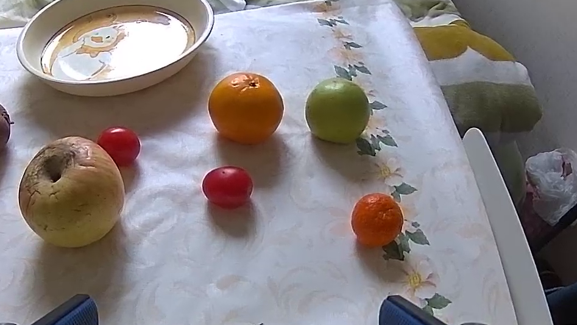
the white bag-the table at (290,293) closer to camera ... The table.
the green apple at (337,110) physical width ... 52 millimetres.
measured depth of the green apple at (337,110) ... 338 millimetres.
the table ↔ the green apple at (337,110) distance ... 146 millimetres.
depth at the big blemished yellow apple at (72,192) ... 257 millimetres.
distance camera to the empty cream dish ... 396 millimetres.
